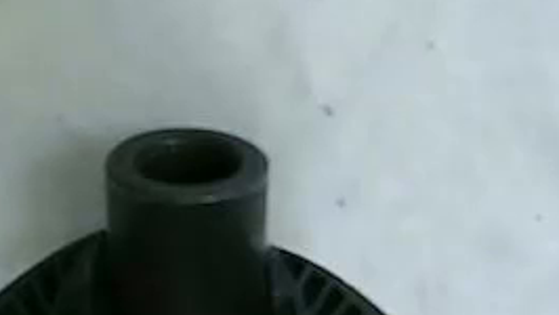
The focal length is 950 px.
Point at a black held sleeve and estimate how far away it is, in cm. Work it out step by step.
Location: (183, 288)
Opposite edges: (112, 288), (265, 288)
Apparent size = 265 − 112 = 153 px
Real size ≈ 1.9 cm
Depth = focal length × real size ÷ apparent size = 950 × 1.9 ÷ 153 = 11.8 cm
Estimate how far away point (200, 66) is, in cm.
11.8
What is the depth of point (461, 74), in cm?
11.9
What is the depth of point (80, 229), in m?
0.126
